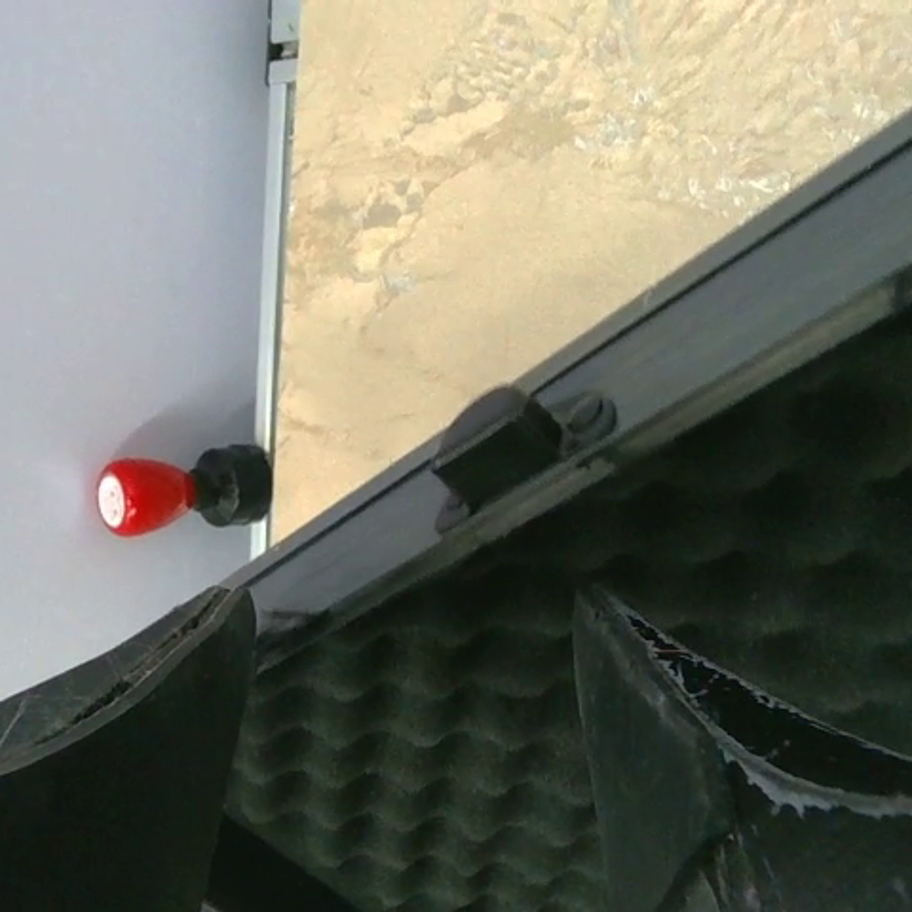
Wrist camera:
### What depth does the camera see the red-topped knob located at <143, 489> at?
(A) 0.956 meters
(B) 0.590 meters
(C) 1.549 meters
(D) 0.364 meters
D

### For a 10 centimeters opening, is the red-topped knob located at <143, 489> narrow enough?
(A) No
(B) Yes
B

